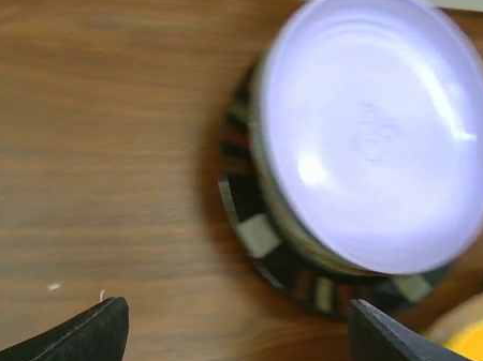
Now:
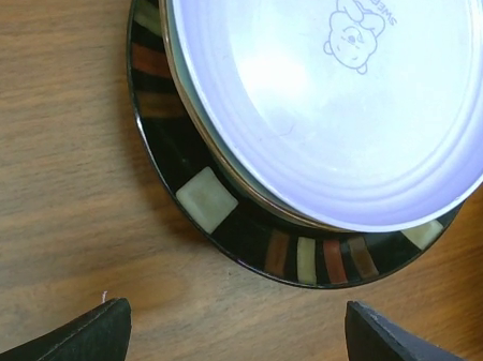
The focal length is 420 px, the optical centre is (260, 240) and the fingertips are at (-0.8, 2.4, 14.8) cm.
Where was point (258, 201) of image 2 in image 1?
[296, 241]
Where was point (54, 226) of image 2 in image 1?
[141, 240]
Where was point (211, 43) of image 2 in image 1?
[280, 130]
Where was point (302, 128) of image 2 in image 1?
[333, 197]
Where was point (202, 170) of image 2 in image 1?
[258, 214]
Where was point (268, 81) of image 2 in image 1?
[314, 161]
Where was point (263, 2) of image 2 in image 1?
[315, 111]
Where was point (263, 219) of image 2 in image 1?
[296, 257]
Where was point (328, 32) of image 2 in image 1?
[356, 135]
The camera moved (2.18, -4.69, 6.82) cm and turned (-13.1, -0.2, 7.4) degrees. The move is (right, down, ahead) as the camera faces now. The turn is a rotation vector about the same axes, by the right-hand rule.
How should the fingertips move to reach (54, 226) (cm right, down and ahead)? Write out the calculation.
Same point in image 1: (141, 240)
Lens distortion: small
Corrected for the turn = (141, 240) rotated by (13.1, 0.2, -7.4) degrees = (135, 158)
Parallax in x = 135 - 54 = 81 px
Pixels from centre = 135 - 260 = -125 px
Depth = (focal length × move right - pixels from centre × move ahead) / parallax = (420 × 2.18 - (-125) × 6.82) / 81 = (915.6 - (-852.5)) / 81 = 1768.1 / 81 = 21.8 cm
Right of the camera = (x - centre x) × depth / focal length = (54 - 260) × 21.8 / 420 = -10.7 cm
Down from the camera = (y - centre y) × depth / focal length = (226 - 240) × 21.8 / 420 = -0.7 cm
Offset = (right, down, depth) - fingertips = (-10.7, -0.7, 21.8) - (-0.8, 2.4, 14.8) = (-9.9, -3.1, 7.0) cm
Would closing now pinch that exact spot? no
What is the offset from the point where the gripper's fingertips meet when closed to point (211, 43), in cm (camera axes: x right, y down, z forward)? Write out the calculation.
Same point in image 1: (280, 130)
Lens distortion: small
Corrected for the turn = (280, 130) rotated by (13.1, 0.2, -7.4) degrees = (261, 17)
Parallax in x = 261 - 211 = 50 px
Pixels from centre = 261 - 260 = 1 px
Depth = (focal length × move right - pixels from centre × move ahead) / parallax = (420 × 2.18 - 1 × 6.82) / 50 = (915.6 - 6.82) / 50 = 908.78 / 50 = 18.2 cm
Right of the camera = (x - centre x) × depth / focal length = (211 - 260) × 18.2 / 420 = -2.1 cm
Down from the camera = (y - centre y) × depth / focal length = (43 - 240) × 18.2 / 420 = -8.5 cm
Offset = (right, down, depth) - fingertips = (-2.1, -8.5, 18.2) - (-0.8, 2.4, 14.8) = (-1.3, -10.9, 3.4) cm
Would closing now pinch that exact spot? no
